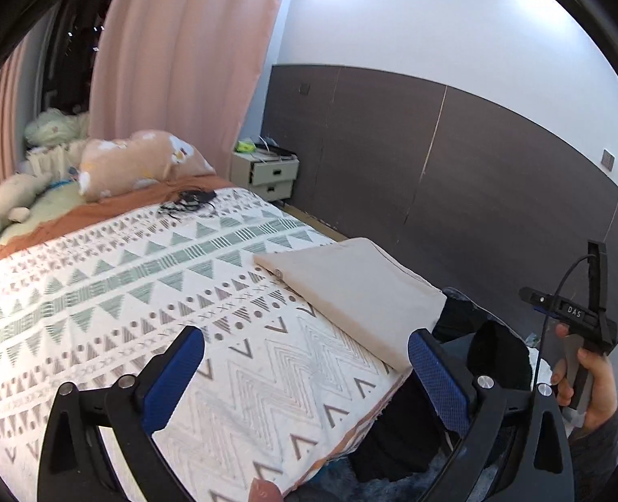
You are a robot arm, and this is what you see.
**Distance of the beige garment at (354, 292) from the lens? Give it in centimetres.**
about 51.3 cm

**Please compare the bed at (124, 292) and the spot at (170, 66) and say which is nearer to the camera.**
the bed at (124, 292)

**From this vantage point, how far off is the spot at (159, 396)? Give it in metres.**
about 0.064 m

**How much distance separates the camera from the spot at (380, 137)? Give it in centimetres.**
about 126.0 cm

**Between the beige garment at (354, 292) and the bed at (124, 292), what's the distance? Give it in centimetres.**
about 48.2 cm

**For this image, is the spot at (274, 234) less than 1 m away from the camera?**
yes

